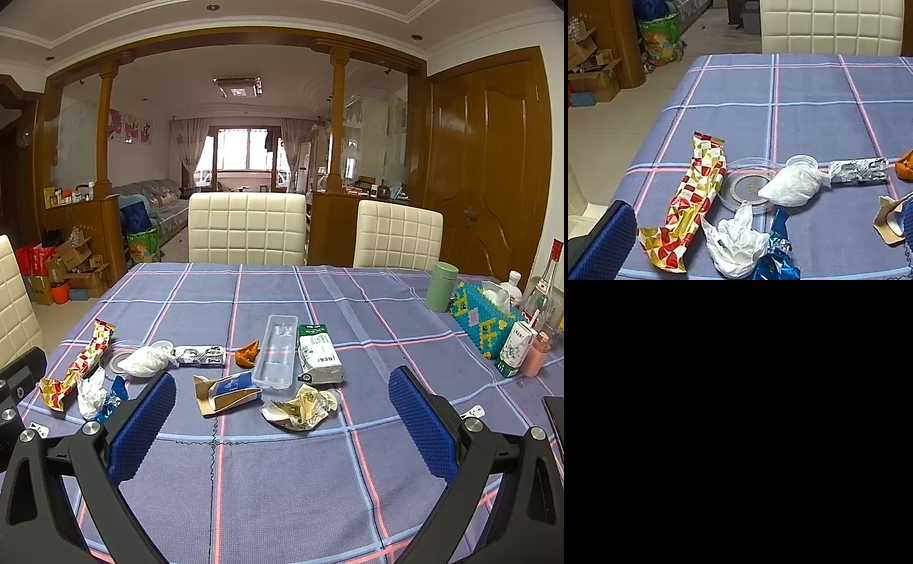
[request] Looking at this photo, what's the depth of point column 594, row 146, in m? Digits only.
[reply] 1.87
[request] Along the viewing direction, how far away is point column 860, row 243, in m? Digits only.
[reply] 0.31
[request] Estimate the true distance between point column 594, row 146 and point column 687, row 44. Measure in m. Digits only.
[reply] 1.73
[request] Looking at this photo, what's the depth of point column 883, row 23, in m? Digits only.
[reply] 0.78
